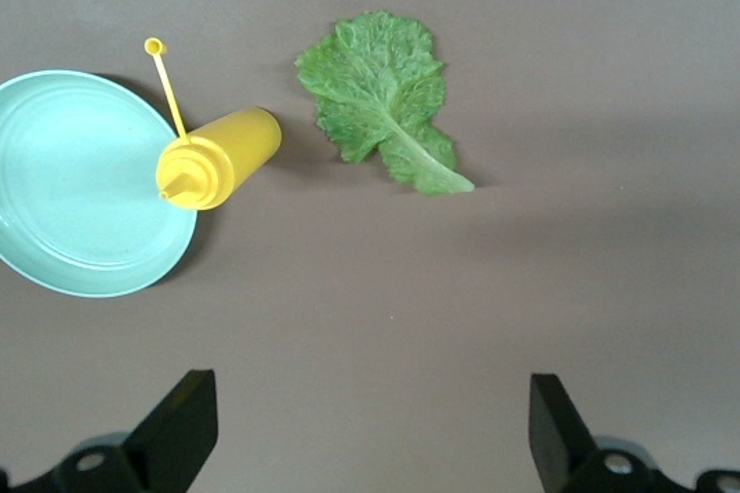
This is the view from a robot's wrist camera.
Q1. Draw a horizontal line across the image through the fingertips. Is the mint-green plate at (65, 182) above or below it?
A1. above

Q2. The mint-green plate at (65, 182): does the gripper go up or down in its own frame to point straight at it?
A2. up

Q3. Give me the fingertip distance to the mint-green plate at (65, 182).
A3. 42.6 cm

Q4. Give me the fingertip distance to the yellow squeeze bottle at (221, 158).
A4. 21.4 cm

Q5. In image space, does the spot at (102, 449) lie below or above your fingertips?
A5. below

